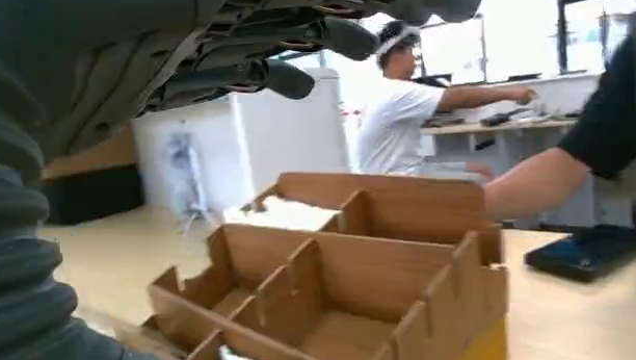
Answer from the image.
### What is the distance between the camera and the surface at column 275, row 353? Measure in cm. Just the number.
20.0

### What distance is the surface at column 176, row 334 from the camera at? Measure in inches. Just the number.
11.2

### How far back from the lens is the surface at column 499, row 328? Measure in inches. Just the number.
9.3

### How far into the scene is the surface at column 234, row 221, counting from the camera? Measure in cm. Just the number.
33.9

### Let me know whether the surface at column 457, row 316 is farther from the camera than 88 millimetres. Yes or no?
Yes

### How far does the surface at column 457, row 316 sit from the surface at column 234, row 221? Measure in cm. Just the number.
18.8

